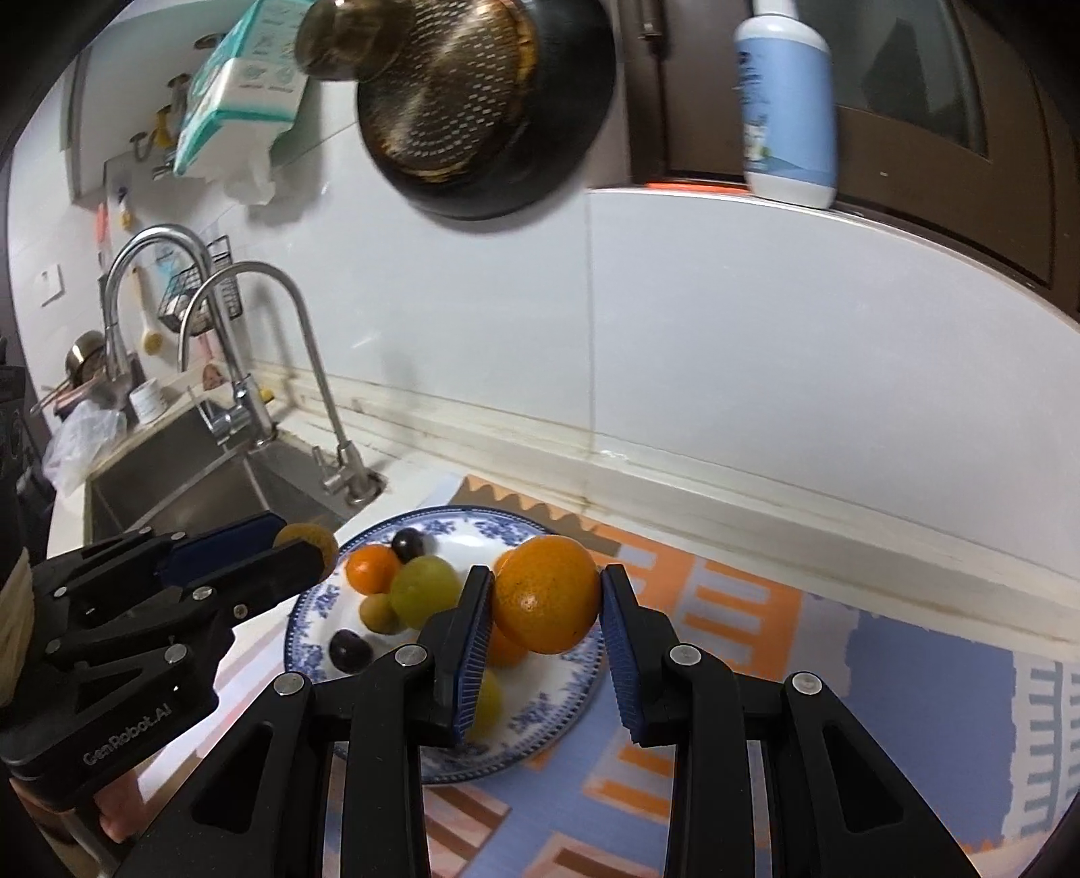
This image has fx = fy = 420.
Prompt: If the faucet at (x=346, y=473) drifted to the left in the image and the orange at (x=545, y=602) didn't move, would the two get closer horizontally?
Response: no

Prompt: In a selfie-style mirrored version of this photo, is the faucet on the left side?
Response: no

